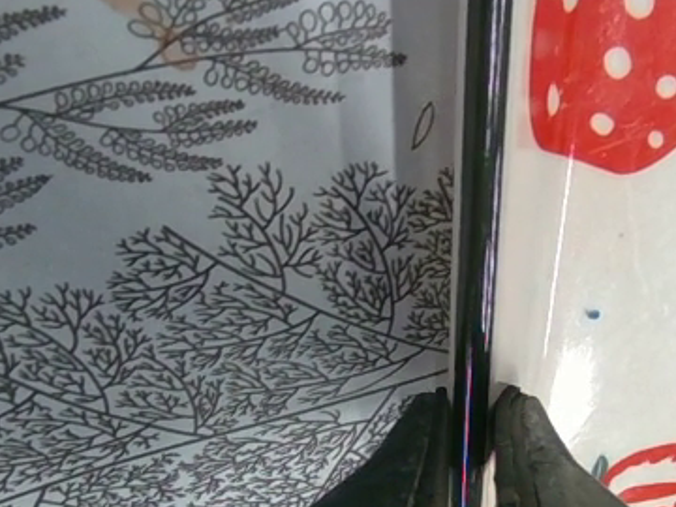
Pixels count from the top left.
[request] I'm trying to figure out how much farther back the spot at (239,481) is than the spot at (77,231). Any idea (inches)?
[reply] roughly 1.5 inches
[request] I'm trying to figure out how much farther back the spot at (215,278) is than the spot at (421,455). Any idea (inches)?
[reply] roughly 0.9 inches
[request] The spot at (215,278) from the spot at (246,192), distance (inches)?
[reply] roughly 0.6 inches
